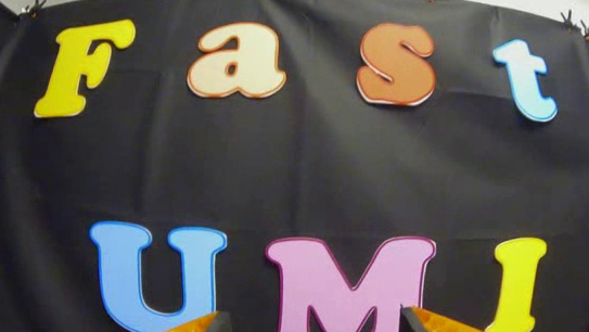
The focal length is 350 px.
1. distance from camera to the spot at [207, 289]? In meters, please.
0.664 m or so.
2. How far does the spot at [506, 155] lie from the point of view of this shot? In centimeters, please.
69.7 cm from the camera.
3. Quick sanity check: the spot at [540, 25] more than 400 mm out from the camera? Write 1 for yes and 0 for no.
1
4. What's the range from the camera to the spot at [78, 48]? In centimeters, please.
76.0 cm, roughly.
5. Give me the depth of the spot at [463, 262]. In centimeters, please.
Estimated at 65.2 cm.
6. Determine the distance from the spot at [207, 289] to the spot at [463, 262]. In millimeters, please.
It's about 538 mm.
